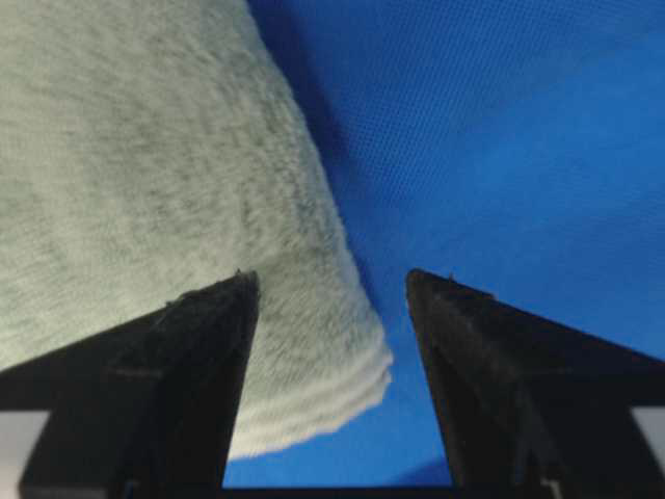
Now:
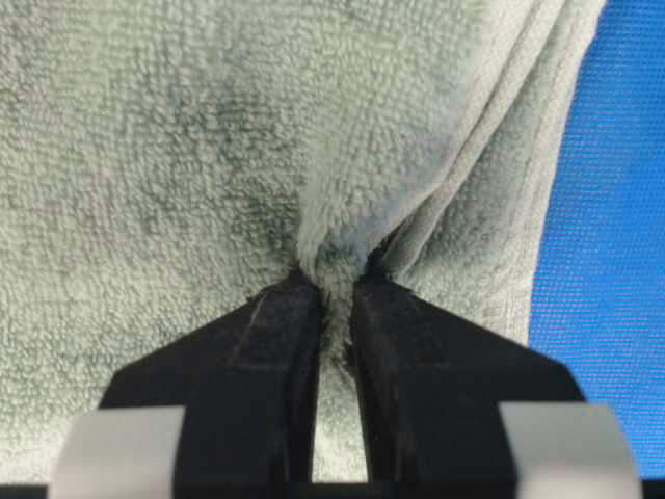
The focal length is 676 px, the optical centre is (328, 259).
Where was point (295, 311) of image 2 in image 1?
on the gripper
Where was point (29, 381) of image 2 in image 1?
out of view
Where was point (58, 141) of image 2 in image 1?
out of view
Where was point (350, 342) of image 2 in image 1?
moved
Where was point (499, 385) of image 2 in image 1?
on the gripper
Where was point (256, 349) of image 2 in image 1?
on the gripper
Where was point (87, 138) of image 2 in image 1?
out of view
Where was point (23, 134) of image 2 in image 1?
out of view
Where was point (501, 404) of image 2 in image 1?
on the gripper
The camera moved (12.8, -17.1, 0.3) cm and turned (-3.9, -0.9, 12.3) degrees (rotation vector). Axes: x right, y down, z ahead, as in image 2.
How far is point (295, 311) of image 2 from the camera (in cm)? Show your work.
Same point in image 1: it moves with the camera, so can't triangulate
Depth ≈ 11.7 cm
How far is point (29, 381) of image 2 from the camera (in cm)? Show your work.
Same point in image 1: out of view, so can't triangulate
Depth ≈ 15.7 cm
